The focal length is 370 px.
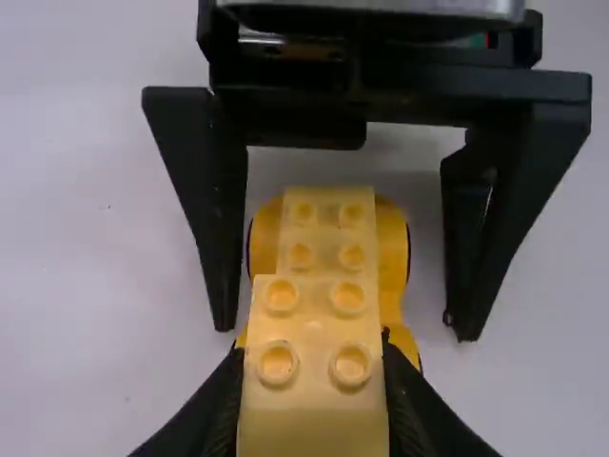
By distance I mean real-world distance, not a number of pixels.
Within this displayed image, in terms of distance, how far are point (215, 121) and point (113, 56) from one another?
0.610 ft

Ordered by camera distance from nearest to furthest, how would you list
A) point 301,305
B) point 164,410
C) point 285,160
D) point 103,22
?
point 301,305
point 164,410
point 285,160
point 103,22

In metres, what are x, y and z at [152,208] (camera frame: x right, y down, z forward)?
(-0.077, -0.012, 0.178)

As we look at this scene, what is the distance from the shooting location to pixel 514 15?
65 mm

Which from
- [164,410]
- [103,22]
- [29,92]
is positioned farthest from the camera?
[103,22]

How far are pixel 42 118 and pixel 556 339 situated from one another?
0.921 ft

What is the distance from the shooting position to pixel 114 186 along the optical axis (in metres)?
0.19

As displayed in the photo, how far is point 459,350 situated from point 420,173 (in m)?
0.09

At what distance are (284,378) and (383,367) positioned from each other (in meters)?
0.02

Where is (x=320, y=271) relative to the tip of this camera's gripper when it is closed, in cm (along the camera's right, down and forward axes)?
(0.2, -2.3, 1.0)

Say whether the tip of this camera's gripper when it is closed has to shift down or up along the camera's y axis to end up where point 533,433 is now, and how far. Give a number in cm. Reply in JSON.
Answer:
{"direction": "down", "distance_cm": 3.4}

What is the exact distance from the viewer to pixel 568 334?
14.1 centimetres

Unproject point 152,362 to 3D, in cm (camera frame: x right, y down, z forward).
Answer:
(-6.1, 5.0, 14.1)

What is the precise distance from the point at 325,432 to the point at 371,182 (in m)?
0.12

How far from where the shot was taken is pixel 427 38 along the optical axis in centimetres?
8.9

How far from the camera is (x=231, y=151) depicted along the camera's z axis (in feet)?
0.42

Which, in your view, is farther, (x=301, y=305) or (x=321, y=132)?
(x=321, y=132)

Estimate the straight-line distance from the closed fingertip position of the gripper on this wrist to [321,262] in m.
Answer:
0.03

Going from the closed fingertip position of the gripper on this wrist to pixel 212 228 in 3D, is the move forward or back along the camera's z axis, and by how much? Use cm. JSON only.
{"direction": "forward", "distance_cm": 2.2}

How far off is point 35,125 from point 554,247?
10.87 inches

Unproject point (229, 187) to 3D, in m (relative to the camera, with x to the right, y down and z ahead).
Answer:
(-0.028, -0.015, 0.125)

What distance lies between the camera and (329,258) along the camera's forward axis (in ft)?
0.35

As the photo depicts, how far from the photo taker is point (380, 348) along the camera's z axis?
0.09 meters

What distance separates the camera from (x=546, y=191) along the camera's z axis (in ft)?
0.36

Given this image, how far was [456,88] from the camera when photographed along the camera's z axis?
10.3 cm

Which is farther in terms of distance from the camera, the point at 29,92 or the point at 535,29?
the point at 29,92

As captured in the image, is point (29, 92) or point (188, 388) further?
point (29, 92)
